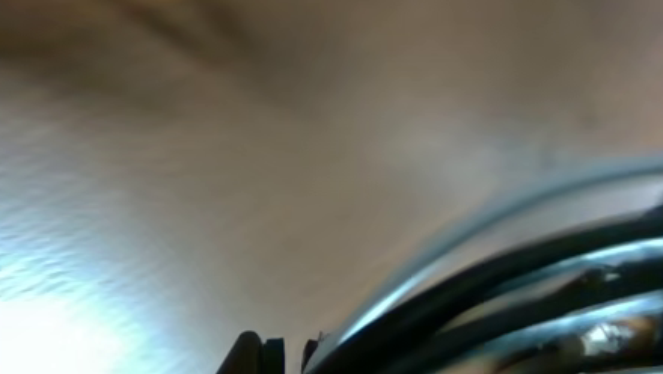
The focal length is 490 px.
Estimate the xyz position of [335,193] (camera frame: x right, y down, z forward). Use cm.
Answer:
(0.1, 0.3, 24.5)

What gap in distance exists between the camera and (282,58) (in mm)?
202

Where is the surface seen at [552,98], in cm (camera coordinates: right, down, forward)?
(17.5, -7.0, 40.4)

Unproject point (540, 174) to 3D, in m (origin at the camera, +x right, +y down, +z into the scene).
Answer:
(0.174, -0.011, 0.424)

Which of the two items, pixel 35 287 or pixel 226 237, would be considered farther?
pixel 226 237

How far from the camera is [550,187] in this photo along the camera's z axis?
0.449 m

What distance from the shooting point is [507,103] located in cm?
35.0

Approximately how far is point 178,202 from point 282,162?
0.052 meters

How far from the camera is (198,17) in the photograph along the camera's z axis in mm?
170

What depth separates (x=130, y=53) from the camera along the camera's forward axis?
0.512ft

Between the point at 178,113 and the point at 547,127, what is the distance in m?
0.331

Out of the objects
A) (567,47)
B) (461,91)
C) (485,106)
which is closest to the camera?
(461,91)

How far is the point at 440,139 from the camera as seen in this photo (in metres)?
0.301

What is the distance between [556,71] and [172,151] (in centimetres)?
33.1

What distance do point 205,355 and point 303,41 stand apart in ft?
0.464

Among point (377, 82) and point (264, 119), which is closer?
point (264, 119)

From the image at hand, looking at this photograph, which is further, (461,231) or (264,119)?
(461,231)

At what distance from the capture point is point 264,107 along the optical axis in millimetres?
201

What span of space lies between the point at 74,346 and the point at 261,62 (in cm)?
12.6

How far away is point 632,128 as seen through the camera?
1.897ft

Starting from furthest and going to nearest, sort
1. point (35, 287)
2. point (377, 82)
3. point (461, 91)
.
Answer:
1. point (461, 91)
2. point (377, 82)
3. point (35, 287)

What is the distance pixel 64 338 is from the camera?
0.162 metres

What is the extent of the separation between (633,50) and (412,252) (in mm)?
373
